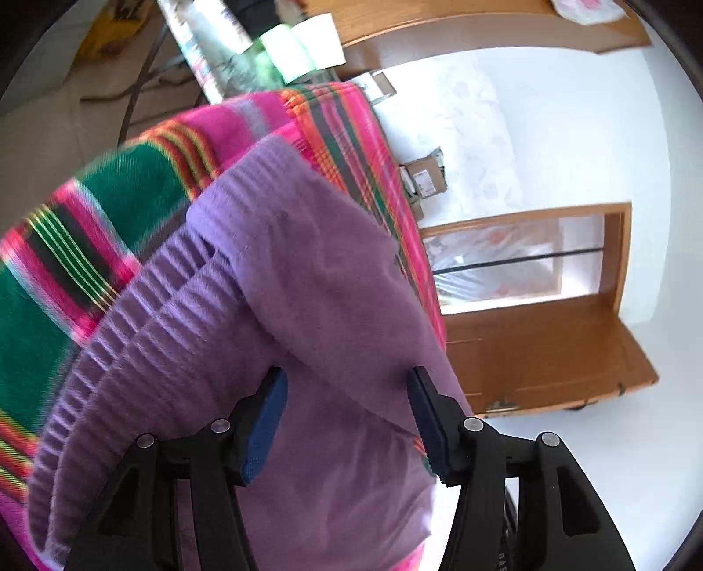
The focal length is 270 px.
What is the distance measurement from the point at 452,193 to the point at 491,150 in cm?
34.2

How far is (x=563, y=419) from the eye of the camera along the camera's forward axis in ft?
3.716

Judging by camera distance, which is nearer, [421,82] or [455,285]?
[421,82]

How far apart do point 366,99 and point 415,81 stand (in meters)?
1.021

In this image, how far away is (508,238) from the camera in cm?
162.7

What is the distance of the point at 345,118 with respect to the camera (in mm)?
277

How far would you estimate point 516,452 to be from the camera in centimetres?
6.3

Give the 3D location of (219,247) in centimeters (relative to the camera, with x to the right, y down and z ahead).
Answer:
(-5.0, -2.1, 9.3)

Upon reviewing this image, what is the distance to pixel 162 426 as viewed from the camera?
0.236 feet

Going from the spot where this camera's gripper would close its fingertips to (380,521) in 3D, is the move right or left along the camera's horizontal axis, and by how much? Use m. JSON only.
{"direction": "right", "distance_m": 0.032}

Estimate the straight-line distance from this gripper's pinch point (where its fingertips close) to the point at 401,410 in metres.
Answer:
0.037

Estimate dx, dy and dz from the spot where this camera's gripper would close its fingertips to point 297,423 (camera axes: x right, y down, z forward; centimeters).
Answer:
(-2.9, 3.3, 0.8)

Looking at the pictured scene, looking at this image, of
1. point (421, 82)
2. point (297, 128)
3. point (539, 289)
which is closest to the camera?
point (297, 128)

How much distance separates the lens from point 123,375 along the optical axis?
6.0cm

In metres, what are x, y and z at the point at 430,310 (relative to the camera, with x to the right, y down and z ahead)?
(0.187, 0.021, 0.616)

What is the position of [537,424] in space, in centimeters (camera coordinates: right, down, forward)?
(111.3, 73.4, 121.3)

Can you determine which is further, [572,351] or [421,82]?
[572,351]

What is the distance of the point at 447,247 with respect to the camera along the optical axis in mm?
1820

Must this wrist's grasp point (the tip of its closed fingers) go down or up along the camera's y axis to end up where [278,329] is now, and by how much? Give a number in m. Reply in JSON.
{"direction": "up", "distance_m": 0.024}

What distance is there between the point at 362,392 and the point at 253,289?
0.230ft

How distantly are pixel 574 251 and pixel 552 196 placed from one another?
658 mm

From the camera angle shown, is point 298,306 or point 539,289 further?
point 539,289

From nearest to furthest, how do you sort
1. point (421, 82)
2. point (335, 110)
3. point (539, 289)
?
point (335, 110) → point (421, 82) → point (539, 289)

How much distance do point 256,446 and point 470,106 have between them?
5.056ft

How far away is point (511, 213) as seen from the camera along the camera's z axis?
1.285m

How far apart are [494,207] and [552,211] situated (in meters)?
0.378

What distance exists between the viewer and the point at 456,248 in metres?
1.801
